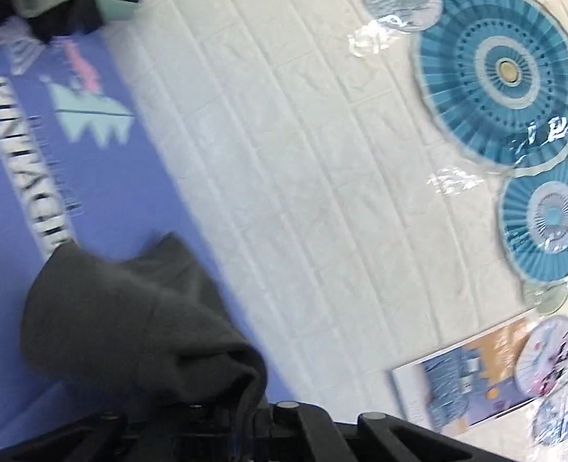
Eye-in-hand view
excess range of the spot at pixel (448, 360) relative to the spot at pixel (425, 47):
85 mm
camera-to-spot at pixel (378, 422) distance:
89 mm
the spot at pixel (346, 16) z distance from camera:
497 mm
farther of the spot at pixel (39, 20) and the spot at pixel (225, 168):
The spot at pixel (225, 168)
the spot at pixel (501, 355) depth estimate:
568 mm
